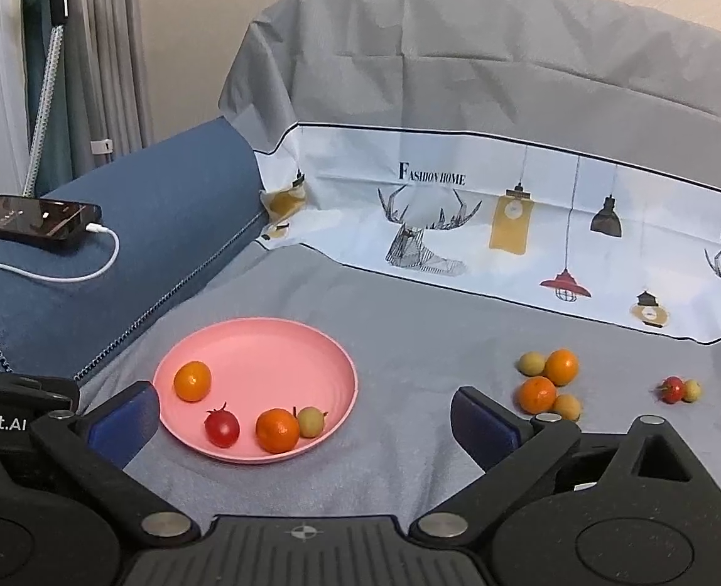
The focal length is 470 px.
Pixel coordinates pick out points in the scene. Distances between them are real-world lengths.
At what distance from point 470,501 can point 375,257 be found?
621mm

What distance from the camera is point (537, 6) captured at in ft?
2.005

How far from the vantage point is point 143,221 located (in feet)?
1.564

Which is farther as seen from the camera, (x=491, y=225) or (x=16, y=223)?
(x=491, y=225)

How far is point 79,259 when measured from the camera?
0.383 m

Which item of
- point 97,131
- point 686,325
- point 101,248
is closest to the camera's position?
point 101,248

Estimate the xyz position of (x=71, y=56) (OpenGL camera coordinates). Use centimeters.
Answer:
(-54.5, 45.7, -69.4)

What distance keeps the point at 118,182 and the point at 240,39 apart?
0.585 meters

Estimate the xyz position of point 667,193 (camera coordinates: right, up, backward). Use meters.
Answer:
(0.515, 0.157, -0.647)

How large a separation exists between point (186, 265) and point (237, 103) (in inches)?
14.86

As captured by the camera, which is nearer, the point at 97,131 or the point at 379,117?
the point at 379,117

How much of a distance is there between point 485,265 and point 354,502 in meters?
0.425

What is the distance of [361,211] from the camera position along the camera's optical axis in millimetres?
777

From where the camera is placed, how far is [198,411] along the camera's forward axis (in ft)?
1.348

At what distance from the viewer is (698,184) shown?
623mm

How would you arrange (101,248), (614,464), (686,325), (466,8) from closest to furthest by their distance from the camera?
(614,464) < (101,248) < (686,325) < (466,8)

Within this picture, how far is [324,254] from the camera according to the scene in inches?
26.73

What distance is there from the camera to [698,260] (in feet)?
2.077

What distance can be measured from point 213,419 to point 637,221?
0.693 metres

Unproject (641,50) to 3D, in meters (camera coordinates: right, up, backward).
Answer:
(0.468, 0.380, -0.586)

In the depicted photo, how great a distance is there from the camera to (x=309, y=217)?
0.765 m

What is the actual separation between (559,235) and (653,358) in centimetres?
26.5

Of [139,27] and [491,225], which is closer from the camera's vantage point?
[491,225]
